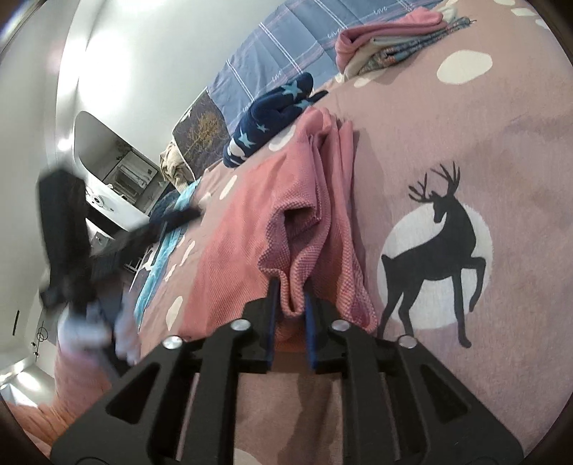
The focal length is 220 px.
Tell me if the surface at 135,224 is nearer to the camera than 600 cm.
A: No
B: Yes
B
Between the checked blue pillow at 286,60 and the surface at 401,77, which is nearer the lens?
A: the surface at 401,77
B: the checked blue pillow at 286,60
A
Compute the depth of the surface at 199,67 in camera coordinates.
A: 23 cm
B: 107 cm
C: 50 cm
B
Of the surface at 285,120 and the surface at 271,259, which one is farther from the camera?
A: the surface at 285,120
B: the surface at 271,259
A
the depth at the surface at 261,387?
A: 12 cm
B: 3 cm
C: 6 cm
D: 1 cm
A
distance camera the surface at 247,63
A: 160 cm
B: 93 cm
B
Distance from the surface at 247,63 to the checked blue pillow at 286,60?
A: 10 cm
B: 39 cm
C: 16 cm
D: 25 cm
D
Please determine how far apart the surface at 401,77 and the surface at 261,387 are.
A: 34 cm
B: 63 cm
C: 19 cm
A
